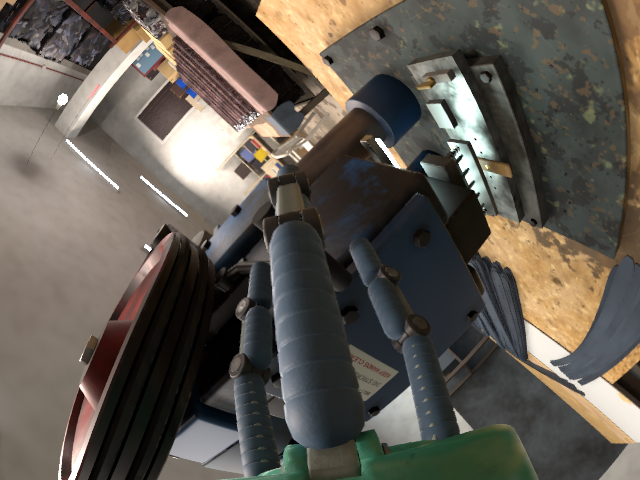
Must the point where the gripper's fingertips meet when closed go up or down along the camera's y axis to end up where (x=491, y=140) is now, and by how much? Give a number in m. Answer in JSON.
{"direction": "up", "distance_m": 0.135}

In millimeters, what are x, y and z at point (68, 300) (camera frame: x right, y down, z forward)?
(-1800, 433, 1353)

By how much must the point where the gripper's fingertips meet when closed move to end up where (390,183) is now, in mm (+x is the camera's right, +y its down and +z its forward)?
(79, -58, 88)

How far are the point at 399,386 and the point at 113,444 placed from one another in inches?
13.41

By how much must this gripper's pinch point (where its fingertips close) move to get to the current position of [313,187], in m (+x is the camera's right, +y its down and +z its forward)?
(0.000, -0.077, 0.213)

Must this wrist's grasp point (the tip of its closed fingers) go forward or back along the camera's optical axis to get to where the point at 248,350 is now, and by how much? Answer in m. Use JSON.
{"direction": "back", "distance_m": 0.045}

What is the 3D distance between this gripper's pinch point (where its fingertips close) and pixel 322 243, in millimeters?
91

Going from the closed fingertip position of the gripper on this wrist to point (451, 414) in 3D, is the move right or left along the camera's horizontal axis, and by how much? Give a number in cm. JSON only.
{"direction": "right", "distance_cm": 6.1}

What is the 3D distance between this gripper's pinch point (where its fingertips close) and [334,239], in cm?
9.7

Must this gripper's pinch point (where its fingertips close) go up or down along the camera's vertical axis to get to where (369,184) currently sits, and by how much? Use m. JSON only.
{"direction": "up", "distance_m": 0.062}

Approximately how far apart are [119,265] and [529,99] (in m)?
2.98

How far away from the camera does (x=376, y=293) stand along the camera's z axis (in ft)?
0.49

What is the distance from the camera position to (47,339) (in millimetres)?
993

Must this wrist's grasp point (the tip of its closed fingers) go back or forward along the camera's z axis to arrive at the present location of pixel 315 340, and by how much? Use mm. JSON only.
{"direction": "back", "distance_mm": 124}

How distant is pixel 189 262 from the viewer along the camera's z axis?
25.3 centimetres

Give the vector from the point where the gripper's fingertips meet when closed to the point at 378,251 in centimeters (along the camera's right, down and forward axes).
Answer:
(5.9, 0.8, 5.5)

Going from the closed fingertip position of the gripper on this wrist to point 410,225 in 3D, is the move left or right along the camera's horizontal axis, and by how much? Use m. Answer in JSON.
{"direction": "right", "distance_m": 0.088}

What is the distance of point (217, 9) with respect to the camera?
170.9cm

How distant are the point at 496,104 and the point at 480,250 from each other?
68.8 centimetres

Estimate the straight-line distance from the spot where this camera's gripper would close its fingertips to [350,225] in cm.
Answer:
9.9
